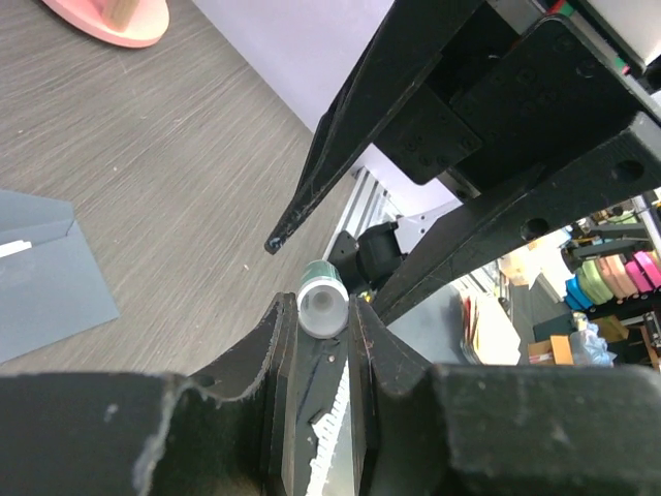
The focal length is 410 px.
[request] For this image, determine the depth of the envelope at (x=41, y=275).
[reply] 368 millimetres.
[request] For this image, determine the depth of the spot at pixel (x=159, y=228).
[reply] 471 millimetres.
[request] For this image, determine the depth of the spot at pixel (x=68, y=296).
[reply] 377 millimetres.
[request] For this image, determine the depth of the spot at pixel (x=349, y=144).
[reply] 147 millimetres.
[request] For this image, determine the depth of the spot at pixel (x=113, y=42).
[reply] 514 millimetres.
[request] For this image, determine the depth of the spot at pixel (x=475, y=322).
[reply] 851 millimetres.
